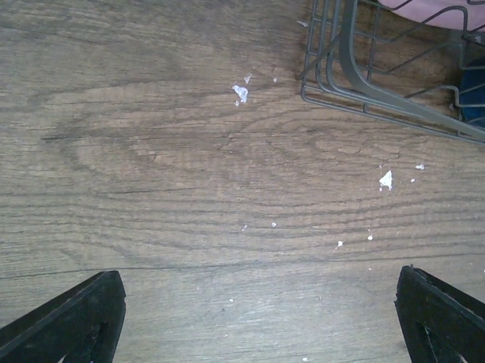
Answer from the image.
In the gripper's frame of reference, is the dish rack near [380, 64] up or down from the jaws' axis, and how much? up by 42 mm
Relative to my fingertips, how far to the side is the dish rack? right by 117 mm
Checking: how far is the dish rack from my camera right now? 301 mm
